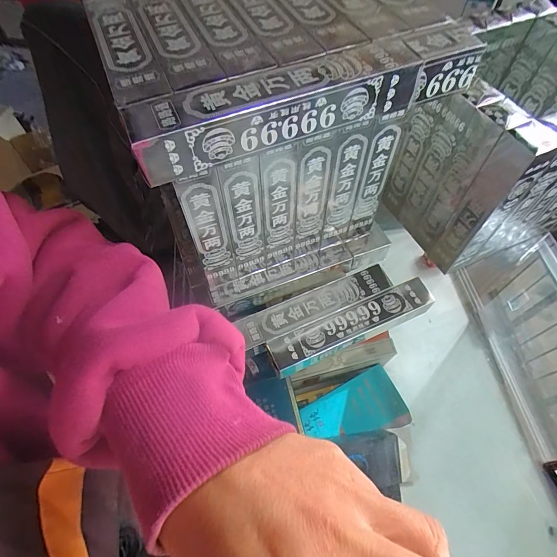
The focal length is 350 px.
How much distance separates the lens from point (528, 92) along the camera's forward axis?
0.510m

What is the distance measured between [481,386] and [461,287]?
0.686 feet

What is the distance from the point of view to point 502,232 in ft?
1.580

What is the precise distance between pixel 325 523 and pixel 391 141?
0.368 metres

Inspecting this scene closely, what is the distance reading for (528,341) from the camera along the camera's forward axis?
210.0 cm

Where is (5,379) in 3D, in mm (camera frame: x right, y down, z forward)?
(-158, 59, 203)

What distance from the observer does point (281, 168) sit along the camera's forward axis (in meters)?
0.355

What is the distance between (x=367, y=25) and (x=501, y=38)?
11.56 inches

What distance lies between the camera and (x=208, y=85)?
269 mm

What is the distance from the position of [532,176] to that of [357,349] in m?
0.359

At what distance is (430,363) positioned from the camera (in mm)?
687

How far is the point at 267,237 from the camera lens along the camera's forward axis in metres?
0.438

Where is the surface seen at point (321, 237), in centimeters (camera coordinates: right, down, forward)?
(6.0, -5.7, 49.2)

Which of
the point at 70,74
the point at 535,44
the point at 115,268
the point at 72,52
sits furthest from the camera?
the point at 70,74

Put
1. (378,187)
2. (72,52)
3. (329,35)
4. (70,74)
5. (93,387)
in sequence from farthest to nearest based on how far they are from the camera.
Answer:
(70,74)
(72,52)
(378,187)
(329,35)
(93,387)

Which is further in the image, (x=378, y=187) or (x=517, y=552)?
(x=517, y=552)

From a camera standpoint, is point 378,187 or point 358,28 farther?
point 378,187

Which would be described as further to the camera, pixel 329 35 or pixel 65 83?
pixel 65 83

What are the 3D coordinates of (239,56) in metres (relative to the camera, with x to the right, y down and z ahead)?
(-0.032, -0.186, 0.296)

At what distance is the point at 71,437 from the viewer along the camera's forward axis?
164mm

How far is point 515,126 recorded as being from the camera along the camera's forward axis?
14.18 inches

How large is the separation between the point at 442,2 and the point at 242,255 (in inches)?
51.80

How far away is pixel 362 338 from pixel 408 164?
25.9 centimetres
